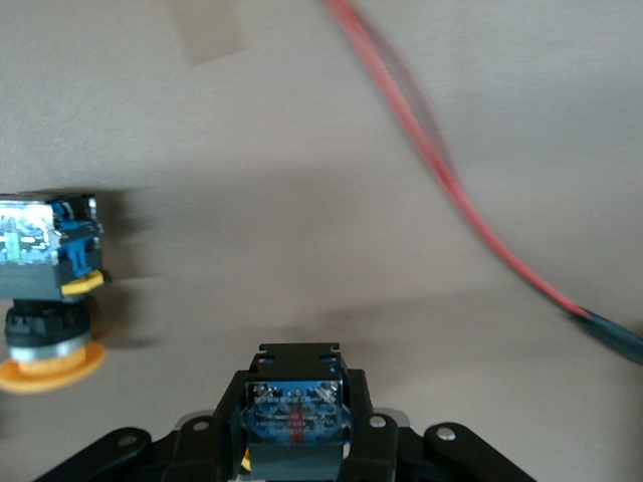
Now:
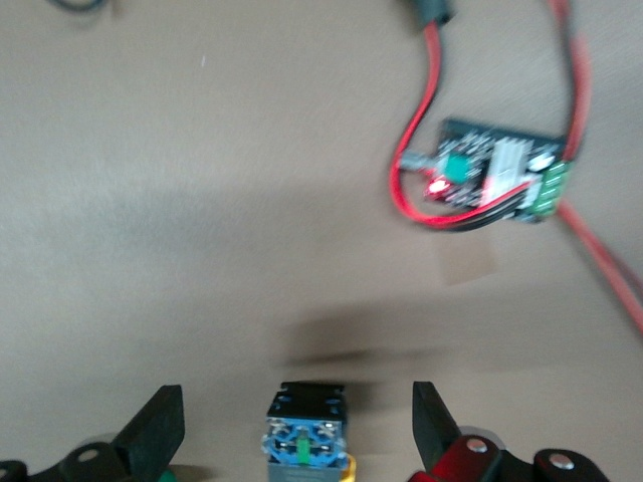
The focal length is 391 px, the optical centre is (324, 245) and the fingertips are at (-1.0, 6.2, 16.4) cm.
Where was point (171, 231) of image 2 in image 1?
out of view
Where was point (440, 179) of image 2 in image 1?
out of view
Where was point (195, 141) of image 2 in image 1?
out of view
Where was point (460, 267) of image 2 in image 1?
[204, 41]
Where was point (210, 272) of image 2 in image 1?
out of view
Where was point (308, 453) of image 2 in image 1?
[19, 249]
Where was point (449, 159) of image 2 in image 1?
out of view
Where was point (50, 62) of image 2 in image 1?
out of view
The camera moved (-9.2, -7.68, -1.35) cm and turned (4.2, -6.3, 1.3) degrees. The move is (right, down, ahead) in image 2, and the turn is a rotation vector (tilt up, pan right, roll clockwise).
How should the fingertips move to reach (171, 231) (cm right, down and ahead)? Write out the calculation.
Same point in image 1: out of view, so can't triangulate
Depth by eye ≈ 18.5 cm
Right of the camera = (x - centre x) × depth / focal length = (171 - 324) × 18.5 / 391 = -7.2 cm
Down from the camera = (y - centre y) × depth / focal length = (231 - 245) × 18.5 / 391 = -0.7 cm
From the fingertips = (right, down, depth) - fingertips = (-7.2, -0.7, 18.5) - (-1.0, 6.2, 16.4) = (-6.2, -6.9, 2.1) cm
Between the fingers? no
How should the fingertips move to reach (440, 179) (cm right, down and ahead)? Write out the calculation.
Same point in image 1: out of view, so can't triangulate
Depth by eye ≈ 15.6 cm
Right of the camera = (x - centre x) × depth / focal length = (440 - 324) × 15.6 / 391 = 4.6 cm
Down from the camera = (y - centre y) × depth / focal length = (179 - 245) × 15.6 / 391 = -2.6 cm
From the fingertips = (right, down, depth) - fingertips = (4.6, -2.6, 15.6) - (-1.0, 6.2, 16.4) = (5.6, -8.8, -0.8) cm
Between the fingers? no
